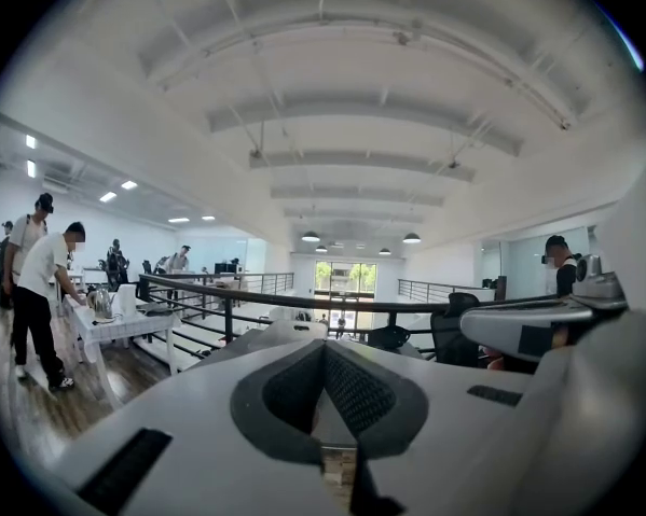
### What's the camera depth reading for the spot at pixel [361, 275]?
Roughly 24.8 feet.

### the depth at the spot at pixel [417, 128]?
It's roughly 7.0 feet from the lens.

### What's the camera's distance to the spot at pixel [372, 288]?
24.6 feet.

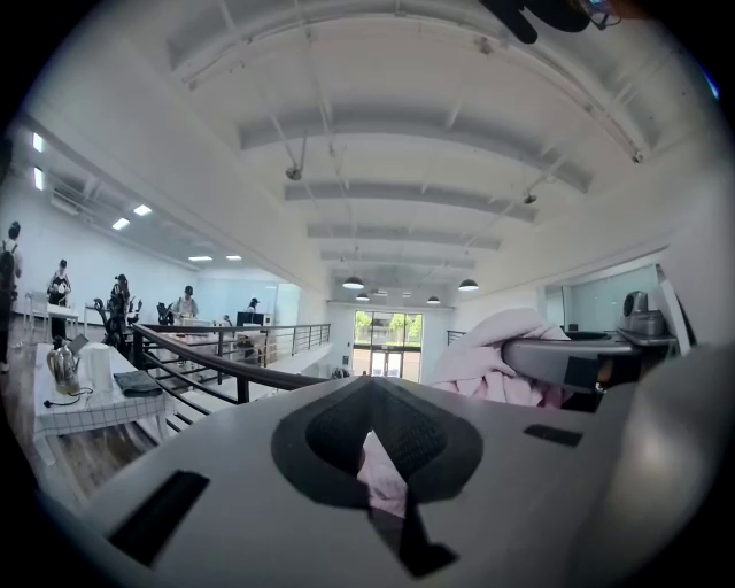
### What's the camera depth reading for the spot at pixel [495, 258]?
Roughly 15.6 feet.

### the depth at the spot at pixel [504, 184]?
It's roughly 7.6 feet from the lens.

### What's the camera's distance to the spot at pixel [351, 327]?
23.2 feet.

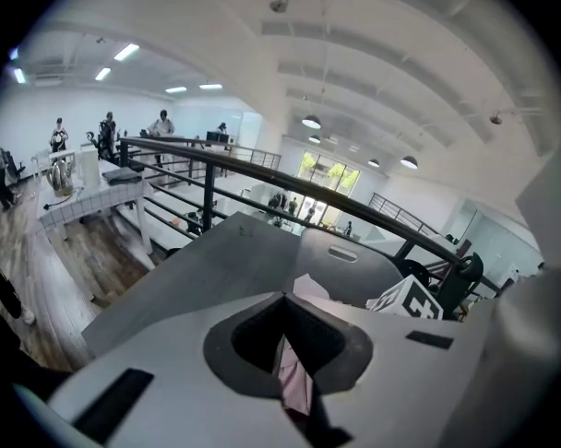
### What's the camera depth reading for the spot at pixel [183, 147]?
Roughly 2.6 feet.

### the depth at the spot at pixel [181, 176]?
It's roughly 3.0 feet from the lens.

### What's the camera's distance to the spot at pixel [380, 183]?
19.3 feet.

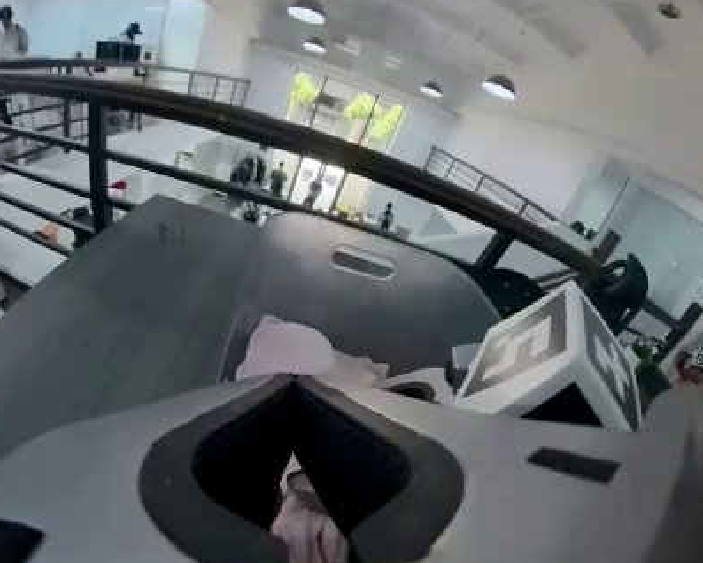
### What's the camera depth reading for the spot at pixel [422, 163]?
Roughly 23.1 feet.

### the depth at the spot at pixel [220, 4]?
It's roughly 8.5 feet from the lens.

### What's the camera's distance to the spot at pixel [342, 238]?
1.0 feet.

